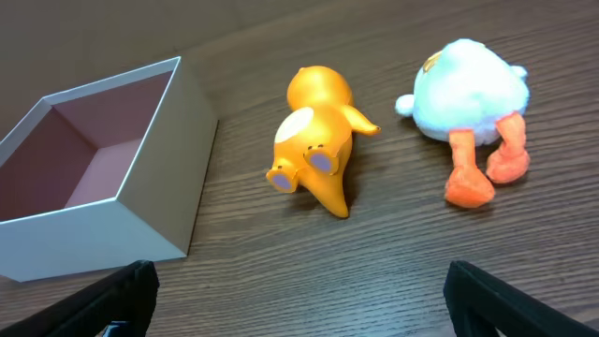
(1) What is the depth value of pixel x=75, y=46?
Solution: 58.3 centimetres
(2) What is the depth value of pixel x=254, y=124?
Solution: 36.1 centimetres
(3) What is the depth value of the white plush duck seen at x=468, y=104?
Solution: 21.9 centimetres
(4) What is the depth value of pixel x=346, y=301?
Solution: 20.6 centimetres
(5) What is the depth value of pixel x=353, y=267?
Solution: 22.0 centimetres
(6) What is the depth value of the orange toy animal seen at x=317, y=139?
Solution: 21.8 centimetres
